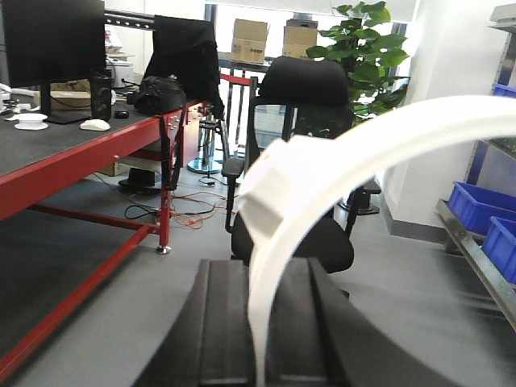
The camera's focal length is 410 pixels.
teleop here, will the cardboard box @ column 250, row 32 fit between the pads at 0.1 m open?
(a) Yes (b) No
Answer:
(b)
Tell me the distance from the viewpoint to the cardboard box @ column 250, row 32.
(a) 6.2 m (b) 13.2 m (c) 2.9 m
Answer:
(c)
